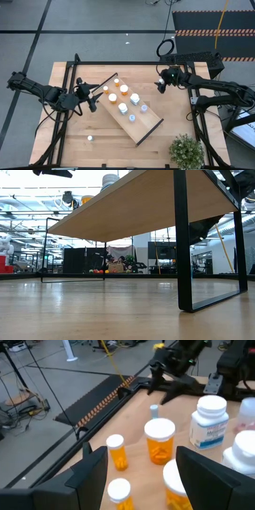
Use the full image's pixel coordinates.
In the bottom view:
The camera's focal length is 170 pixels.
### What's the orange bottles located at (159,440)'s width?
3.8 centimetres.

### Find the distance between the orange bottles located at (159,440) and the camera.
23.7 centimetres.

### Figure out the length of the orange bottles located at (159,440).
7.6 centimetres.

